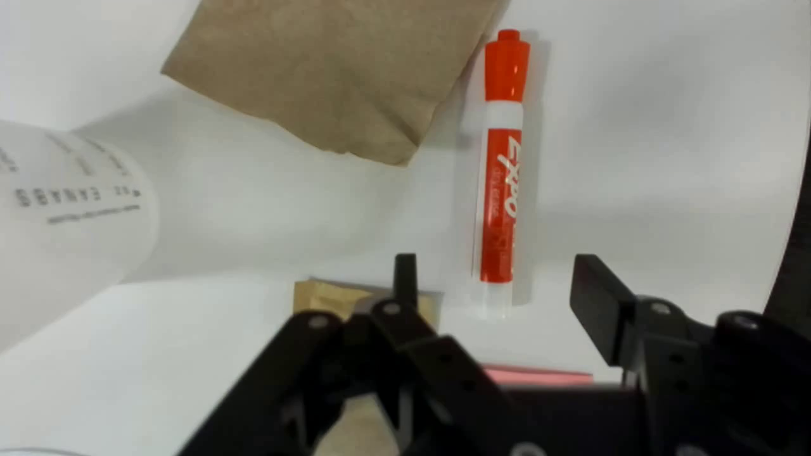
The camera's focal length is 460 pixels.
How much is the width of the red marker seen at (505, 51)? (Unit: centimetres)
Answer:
~1.6 cm.
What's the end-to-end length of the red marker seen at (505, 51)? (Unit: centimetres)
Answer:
~11.9 cm.
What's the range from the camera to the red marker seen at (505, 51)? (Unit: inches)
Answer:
~7.2 in.
